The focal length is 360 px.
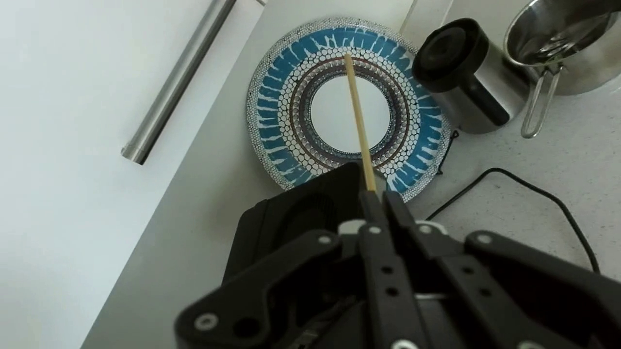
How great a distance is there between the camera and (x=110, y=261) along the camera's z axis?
29.5cm

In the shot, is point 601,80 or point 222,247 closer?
point 601,80

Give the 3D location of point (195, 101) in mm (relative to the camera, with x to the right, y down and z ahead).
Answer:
(-103, -66, 314)

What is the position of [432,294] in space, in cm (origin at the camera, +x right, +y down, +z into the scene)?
(3.3, 3.3, 9.9)

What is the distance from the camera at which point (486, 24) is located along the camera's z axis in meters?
0.811

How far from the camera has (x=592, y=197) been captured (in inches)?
19.59

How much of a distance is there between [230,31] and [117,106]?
0.115 m

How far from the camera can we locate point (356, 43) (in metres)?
0.742

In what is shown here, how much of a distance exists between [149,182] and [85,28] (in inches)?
4.95

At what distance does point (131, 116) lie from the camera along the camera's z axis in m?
0.292

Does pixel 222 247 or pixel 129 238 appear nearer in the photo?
pixel 129 238

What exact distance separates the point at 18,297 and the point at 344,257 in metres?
0.278

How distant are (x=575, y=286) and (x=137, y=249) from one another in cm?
66.6

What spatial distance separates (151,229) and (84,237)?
0.377 meters

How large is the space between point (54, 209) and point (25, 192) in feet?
0.071

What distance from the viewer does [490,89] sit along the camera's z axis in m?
0.577

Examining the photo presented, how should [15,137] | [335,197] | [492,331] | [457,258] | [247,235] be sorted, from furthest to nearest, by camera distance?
[247,235], [335,197], [15,137], [457,258], [492,331]

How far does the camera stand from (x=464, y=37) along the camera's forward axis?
0.578m

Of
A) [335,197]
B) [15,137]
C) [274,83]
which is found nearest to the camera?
[15,137]

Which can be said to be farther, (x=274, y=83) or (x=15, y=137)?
(x=274, y=83)

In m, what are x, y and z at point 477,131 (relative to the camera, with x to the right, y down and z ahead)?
(0.302, -0.082, 0.651)

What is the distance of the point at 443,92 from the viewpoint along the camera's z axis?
60.1 cm

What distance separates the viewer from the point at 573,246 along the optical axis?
1.609ft
